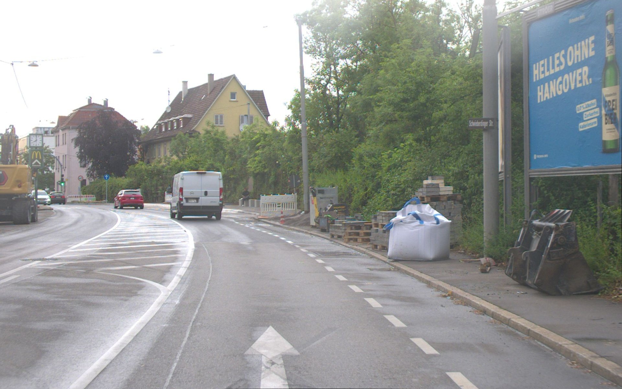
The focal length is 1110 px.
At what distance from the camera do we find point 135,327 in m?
11.6

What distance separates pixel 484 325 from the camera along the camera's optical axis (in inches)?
479

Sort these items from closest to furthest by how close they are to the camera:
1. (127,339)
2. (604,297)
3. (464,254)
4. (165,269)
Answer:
(127,339)
(604,297)
(165,269)
(464,254)

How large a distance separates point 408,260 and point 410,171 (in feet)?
35.8

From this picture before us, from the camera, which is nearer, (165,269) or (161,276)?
(161,276)

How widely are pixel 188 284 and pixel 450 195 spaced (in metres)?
8.95

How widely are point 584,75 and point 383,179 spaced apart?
63.9 ft

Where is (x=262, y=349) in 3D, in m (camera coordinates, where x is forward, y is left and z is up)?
(10.20, 0.42, -1.45)

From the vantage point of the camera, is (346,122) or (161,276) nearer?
(161,276)

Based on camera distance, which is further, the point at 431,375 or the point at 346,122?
the point at 346,122

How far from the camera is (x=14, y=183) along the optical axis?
4598cm

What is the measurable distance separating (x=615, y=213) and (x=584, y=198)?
1463 mm

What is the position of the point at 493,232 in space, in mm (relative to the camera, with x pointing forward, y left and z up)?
(21612, -3604, -813)

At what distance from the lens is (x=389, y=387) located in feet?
27.5

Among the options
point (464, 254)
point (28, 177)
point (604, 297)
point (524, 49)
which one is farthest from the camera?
point (28, 177)

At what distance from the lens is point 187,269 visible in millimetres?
19829

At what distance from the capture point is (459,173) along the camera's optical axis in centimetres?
2601

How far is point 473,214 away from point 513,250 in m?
6.28

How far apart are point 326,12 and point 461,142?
34.4 meters

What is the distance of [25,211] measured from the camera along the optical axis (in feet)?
152

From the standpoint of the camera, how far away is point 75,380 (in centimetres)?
855

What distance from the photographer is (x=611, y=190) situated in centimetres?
1704

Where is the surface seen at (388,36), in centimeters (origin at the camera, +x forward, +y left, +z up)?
(4967, -358, 686)
